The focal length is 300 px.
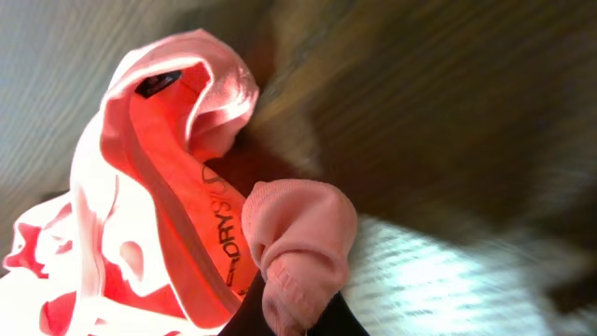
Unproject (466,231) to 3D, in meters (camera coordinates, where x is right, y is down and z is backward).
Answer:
(0.053, 0.020, -0.094)

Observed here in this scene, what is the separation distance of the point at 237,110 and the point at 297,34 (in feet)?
0.12

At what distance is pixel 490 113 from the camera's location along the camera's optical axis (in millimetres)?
84

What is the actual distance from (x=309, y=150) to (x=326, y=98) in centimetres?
2.1

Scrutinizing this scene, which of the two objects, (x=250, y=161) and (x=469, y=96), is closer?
(x=469, y=96)

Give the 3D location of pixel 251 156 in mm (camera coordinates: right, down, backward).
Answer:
(-19, -4, -131)

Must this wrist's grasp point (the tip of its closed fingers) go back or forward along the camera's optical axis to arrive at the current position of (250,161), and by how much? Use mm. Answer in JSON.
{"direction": "forward", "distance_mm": 37}

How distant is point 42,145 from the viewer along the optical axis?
0.770ft

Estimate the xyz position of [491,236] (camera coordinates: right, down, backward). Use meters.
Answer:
(0.059, 0.021, -0.091)

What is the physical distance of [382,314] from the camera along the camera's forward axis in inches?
4.56

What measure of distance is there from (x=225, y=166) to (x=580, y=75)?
0.405 ft

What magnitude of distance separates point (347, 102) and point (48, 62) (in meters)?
0.21

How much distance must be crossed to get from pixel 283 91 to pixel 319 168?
0.03 meters

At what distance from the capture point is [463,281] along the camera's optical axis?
9.8 cm

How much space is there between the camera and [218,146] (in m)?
0.13

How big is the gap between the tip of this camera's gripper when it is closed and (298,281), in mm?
25

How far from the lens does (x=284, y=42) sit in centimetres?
11.0

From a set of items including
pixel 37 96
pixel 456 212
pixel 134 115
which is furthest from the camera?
pixel 37 96

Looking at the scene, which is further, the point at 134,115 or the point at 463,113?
the point at 134,115

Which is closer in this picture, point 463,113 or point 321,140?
point 463,113

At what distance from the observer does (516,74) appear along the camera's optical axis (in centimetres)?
7.9

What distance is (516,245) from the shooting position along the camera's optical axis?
8.8 centimetres

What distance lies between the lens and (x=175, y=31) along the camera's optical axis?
136 mm

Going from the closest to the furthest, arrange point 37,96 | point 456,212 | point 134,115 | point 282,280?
point 282,280 → point 456,212 → point 134,115 → point 37,96

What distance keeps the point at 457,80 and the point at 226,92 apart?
7.9cm

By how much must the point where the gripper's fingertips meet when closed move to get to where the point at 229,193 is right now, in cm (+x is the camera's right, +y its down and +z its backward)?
(-2.7, -2.4, -3.3)

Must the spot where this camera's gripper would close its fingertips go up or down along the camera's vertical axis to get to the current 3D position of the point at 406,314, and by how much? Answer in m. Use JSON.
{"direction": "down", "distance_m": 0.020}
